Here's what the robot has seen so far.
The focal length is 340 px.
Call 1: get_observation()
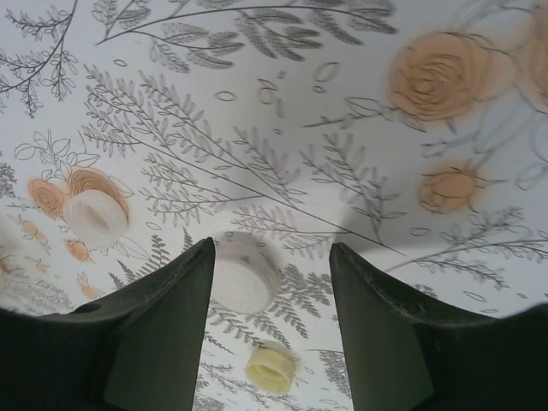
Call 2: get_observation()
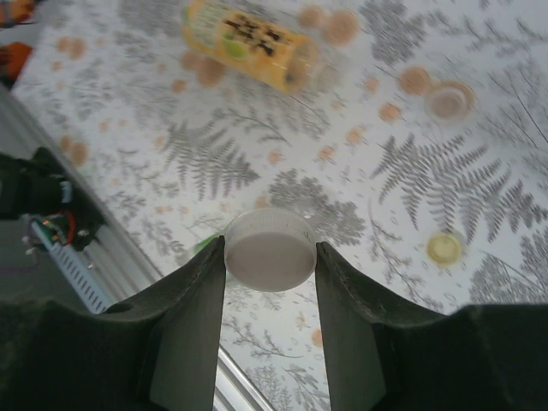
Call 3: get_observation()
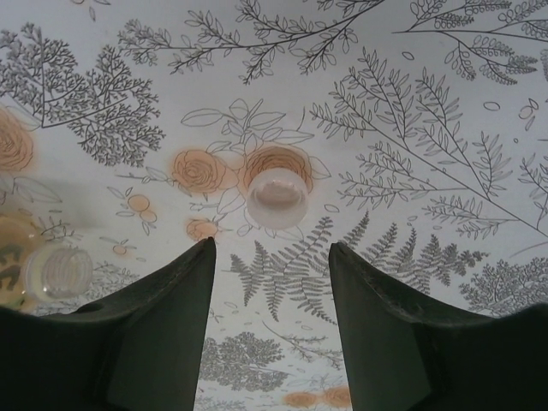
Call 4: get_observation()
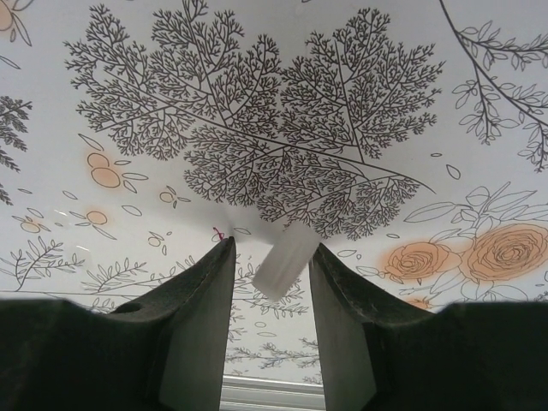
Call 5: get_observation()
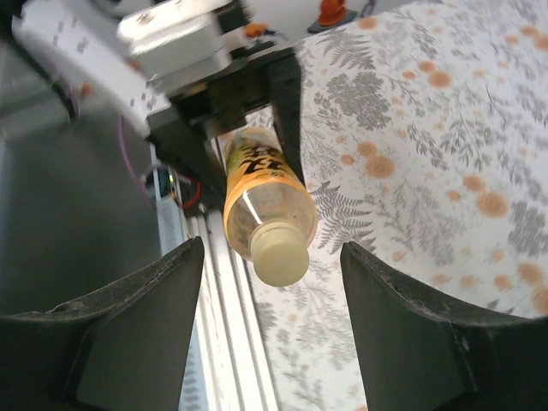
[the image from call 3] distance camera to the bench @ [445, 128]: 6.3 in
